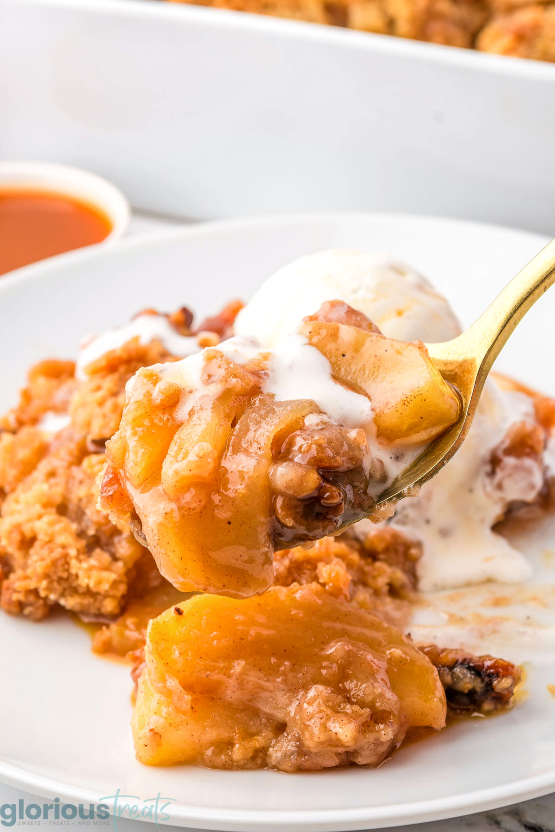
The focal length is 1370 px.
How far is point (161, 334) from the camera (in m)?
0.353
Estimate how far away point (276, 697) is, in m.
0.270
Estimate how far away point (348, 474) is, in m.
0.261
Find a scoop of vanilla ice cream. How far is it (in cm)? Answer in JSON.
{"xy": [354, 289], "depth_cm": 34.1}
